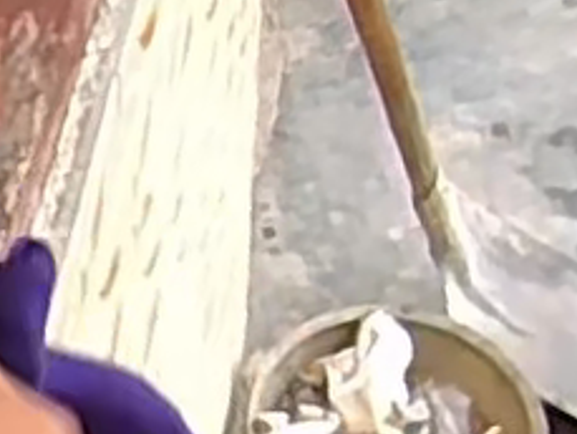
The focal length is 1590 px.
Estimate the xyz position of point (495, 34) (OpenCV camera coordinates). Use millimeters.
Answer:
(312, -281, 2498)

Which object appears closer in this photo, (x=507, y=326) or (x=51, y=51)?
(x=51, y=51)

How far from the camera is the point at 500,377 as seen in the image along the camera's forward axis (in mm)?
1696

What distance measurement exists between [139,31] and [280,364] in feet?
3.441

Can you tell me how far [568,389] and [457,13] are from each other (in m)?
0.777

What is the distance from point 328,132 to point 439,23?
0.990 ft

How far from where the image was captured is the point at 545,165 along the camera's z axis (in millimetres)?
2310

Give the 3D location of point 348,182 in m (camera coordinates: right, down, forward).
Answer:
(0.081, -0.047, 2.203)

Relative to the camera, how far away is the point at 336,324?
1.725 metres

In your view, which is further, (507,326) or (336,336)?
(507,326)

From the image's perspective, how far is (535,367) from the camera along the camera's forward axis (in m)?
1.907

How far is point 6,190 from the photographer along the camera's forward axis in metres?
0.542

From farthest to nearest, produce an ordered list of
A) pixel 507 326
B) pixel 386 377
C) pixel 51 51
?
pixel 507 326, pixel 386 377, pixel 51 51

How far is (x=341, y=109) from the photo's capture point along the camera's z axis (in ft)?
7.726

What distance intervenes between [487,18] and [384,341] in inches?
37.21

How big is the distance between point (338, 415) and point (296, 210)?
1.790 ft

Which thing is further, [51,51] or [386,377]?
[386,377]

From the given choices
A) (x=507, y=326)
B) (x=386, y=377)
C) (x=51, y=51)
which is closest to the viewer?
(x=51, y=51)

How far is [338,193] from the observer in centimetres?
218.3

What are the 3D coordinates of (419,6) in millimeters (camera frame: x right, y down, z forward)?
(203, -331, 2544)

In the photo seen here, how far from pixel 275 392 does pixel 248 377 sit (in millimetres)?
44

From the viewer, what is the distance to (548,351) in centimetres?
194.8

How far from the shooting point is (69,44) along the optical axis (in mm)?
606
